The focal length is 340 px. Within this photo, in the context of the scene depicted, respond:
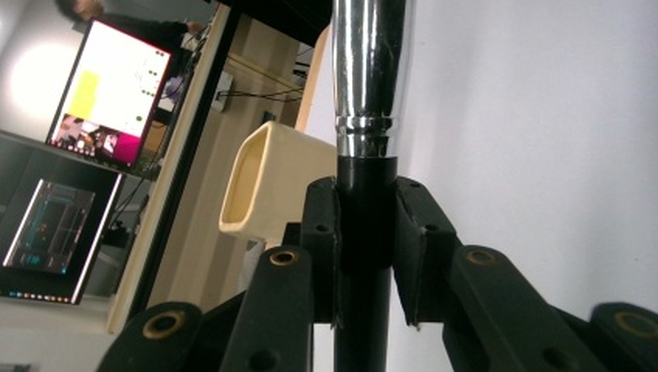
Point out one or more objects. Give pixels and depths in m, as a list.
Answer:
- brush (365, 93): 0.074 m
- cup (264, 186): 0.223 m

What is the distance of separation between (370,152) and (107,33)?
1.847m

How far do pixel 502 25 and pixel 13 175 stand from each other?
1.815 meters

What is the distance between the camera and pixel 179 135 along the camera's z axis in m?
1.337

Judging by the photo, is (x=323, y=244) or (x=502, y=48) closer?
(x=323, y=244)

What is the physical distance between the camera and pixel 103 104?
1515 millimetres

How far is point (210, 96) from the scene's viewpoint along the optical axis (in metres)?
1.116

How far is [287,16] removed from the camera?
1319 millimetres

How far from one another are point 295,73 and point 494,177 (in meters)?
1.645

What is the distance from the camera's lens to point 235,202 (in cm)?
28.8

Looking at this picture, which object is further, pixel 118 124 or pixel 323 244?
pixel 118 124

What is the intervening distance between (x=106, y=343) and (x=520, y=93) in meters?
1.412

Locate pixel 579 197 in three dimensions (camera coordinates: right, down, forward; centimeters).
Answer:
(12.0, 0.6, 16.1)

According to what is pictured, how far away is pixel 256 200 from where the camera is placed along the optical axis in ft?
0.723

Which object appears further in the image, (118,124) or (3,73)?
(3,73)

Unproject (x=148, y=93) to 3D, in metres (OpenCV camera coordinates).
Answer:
(-0.871, -0.442, 1.606)

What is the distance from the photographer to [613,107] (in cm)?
16.0

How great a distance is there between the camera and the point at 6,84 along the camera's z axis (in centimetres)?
214.8
